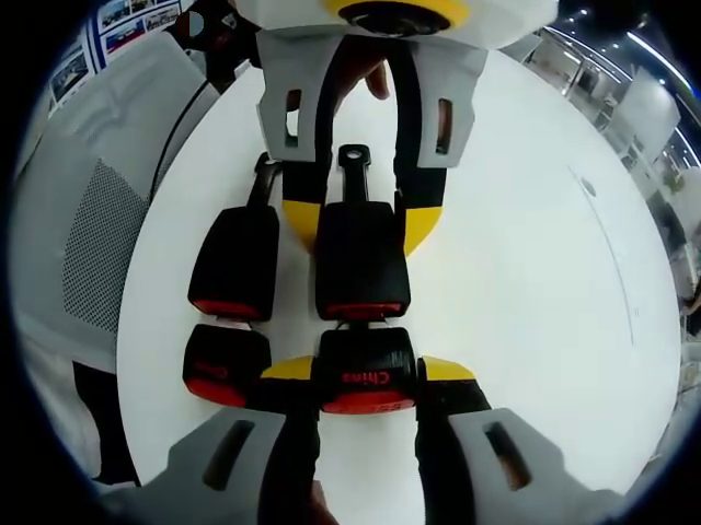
Which has the larger distance to the camera, pixel (x=198, y=225) or pixel (x=279, y=377)?
a) pixel (x=198, y=225)
b) pixel (x=279, y=377)
-> a) pixel (x=198, y=225)
what is distance of pixel (x=291, y=301) to the camera
a) 144 mm
b) 102 mm
-> a) 144 mm
Pixel (x=446, y=296) vs pixel (x=236, y=85): is the first one nearer the camera?
a) Yes
b) No
-> a) Yes
I'd like the distance from the camera to pixel (x=378, y=197).
a) 179 mm
b) 298 mm
-> a) 179 mm
Quick one: depth of pixel (x=231, y=404)?
a) 189 mm
b) 92 mm
-> b) 92 mm
